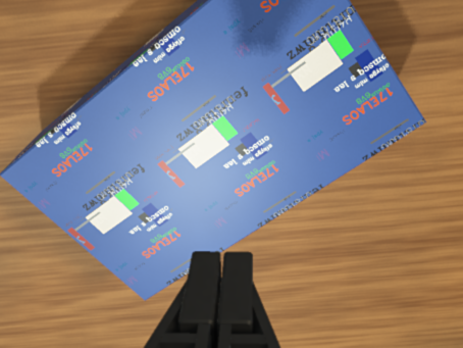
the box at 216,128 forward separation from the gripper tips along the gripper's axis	0.088m
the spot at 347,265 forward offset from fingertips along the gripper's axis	0.142m
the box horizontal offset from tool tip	0.008m left
